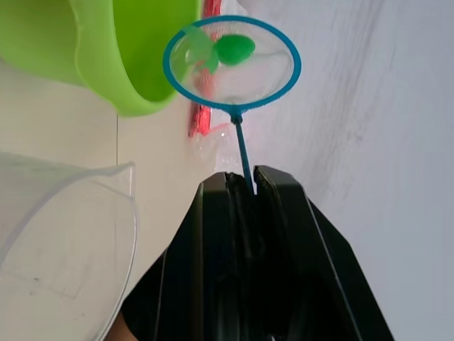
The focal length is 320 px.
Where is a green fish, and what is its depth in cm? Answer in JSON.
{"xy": [235, 49], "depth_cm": 17.5}
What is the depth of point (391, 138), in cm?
65.8
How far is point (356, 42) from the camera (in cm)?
64.6
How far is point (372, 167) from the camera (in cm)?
68.9
